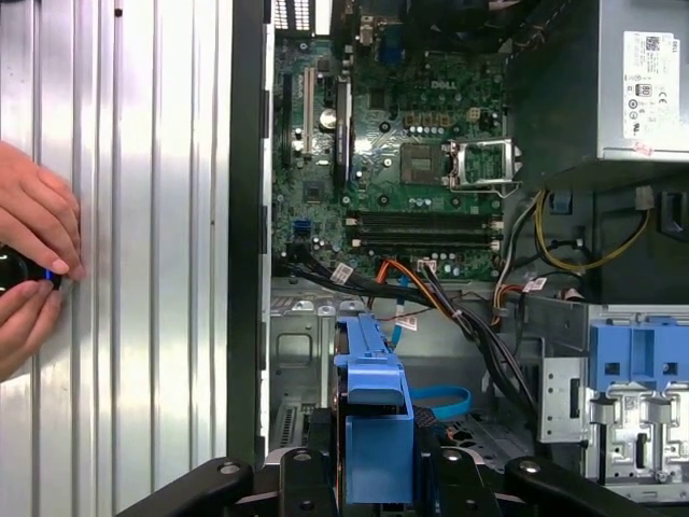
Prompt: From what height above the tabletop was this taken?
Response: The camera is at 17.8 inches.

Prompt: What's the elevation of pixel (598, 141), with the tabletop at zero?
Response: Its height is 6.1 inches.

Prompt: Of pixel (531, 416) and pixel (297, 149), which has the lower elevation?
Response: Pixel (297, 149) is lower.

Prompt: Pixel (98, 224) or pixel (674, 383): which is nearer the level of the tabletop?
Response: It's pixel (98, 224).

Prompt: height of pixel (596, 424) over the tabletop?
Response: Its height is 6.2 inches.

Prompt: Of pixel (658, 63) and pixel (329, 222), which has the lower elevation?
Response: It's pixel (329, 222).

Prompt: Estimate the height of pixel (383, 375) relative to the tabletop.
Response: It's 12.4 inches up.

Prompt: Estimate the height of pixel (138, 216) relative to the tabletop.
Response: Its height is 0.0 inches.

